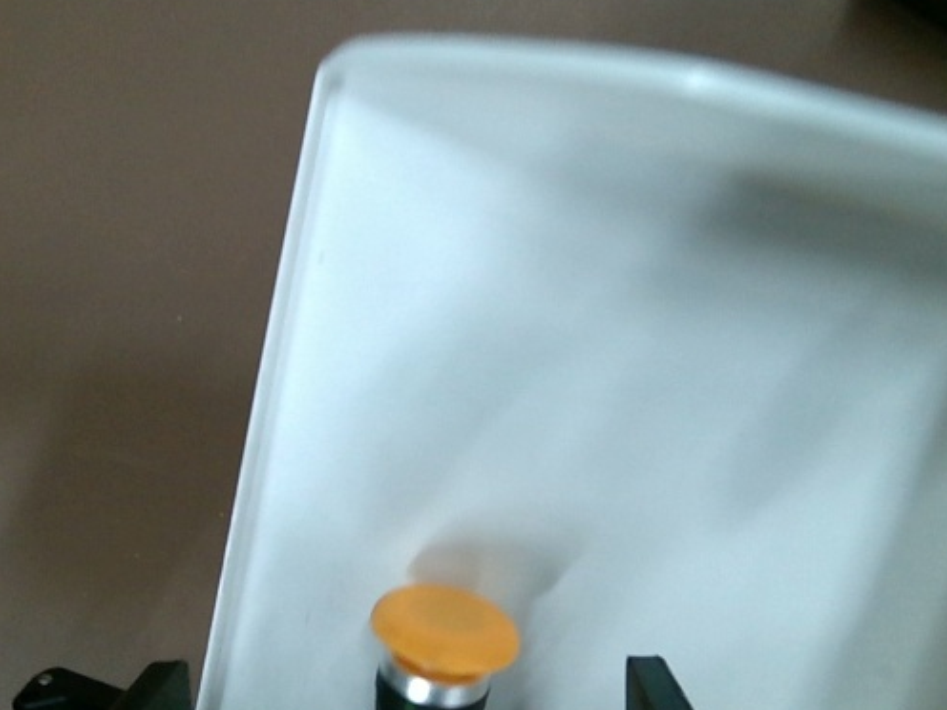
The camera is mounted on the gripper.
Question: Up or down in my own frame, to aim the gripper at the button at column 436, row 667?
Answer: Move down.

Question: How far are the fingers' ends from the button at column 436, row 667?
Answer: 6.4 centimetres away.

